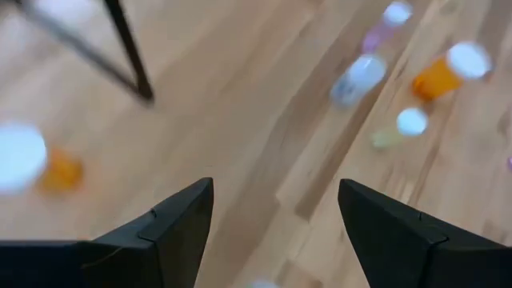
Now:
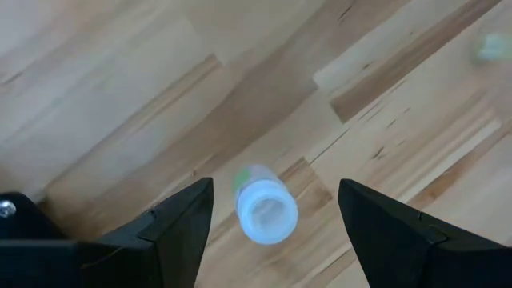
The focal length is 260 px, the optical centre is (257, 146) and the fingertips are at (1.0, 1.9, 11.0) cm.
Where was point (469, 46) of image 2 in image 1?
[366, 143]
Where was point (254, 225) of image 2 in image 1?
out of view
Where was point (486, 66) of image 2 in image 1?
[384, 151]
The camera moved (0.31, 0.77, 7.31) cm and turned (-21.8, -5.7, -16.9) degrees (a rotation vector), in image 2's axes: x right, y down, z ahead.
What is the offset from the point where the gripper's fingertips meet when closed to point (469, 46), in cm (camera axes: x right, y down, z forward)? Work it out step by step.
In image 1: (366, 143)
Lens distortion: small
With the camera's turn undone = (366, 143) rotated by (21.8, 5.7, 16.9) degrees = (416, 78)
Shift in x = 416 - 469 = -53 px
Pixels from centre = 416 - 257 = 159 px
Depth = (focal length × move right - pixels from centre × move ahead) / shift = (260 × 0.31 - 159 × 7.31) / (-53) = (80.6 - 1162.29) / (-53) = -1081.69 / (-53) = 20.4 cm
Right of the camera ≈ 16.8 cm
Down from the camera ≈ -8.0 cm
Offset = (right, down, depth) - fingertips = (16.8, -8.0, 20.4) - (1.0, 1.9, 11.0) = (15.8, -9.9, 9.4) cm
Would closing now pinch that exact spot? no
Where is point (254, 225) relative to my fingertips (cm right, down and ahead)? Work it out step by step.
In image 1: out of view, so can't triangulate
Estimated depth ≈ 14.0 cm
Right of the camera = (x - centre x) × depth / focal length = (254 - 257) × 14.0 / 260 = -0.2 cm
Down from the camera = (y - centre y) × depth / focal length = (225 - 146) × 14.0 / 260 = 4.3 cm
Offset = (right, down, depth) - fingertips = (-0.2, 4.3, 14.0) - (1.0, 1.9, 11.0) = (-1.2, 2.4, 3.0) cm
Would closing now pinch that exact spot? no
